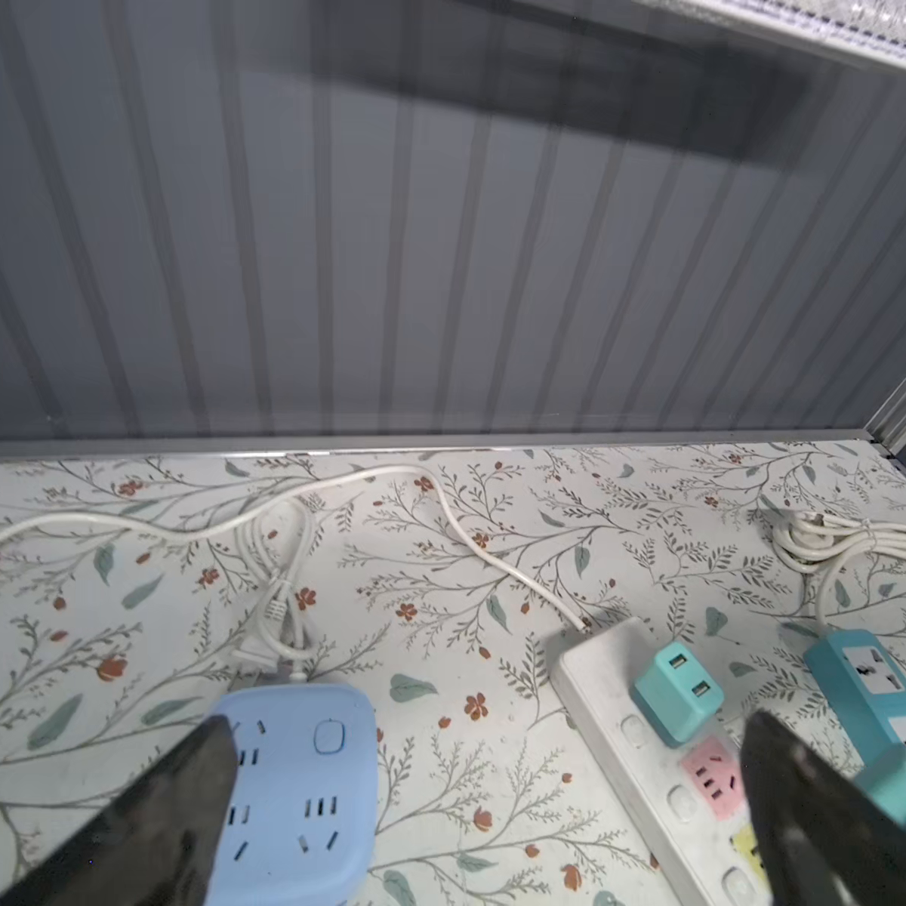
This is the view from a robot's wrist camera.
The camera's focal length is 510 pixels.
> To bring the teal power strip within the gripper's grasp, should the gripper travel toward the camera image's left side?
no
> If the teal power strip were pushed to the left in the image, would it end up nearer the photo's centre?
yes
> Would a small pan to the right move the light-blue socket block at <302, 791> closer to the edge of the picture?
yes
